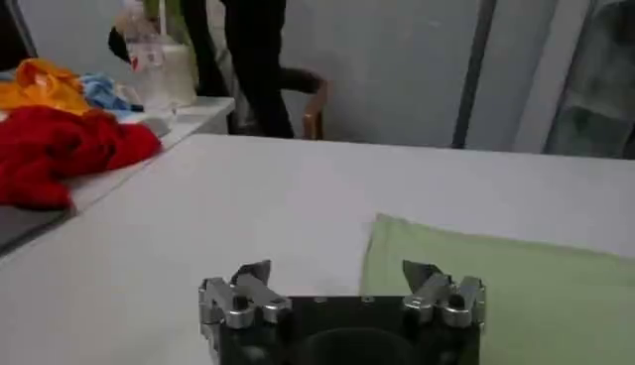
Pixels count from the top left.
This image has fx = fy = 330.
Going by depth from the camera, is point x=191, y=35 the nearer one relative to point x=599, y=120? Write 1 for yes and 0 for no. 1
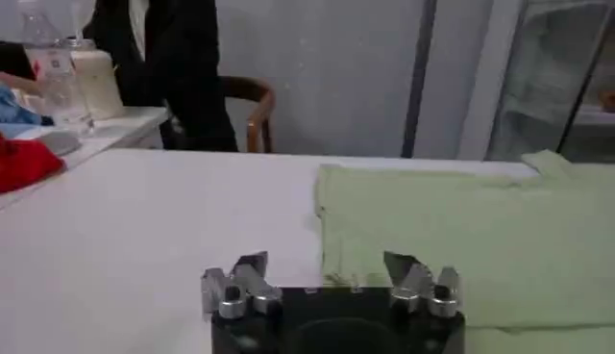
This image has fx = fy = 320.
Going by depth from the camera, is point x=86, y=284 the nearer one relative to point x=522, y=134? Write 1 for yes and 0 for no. 1
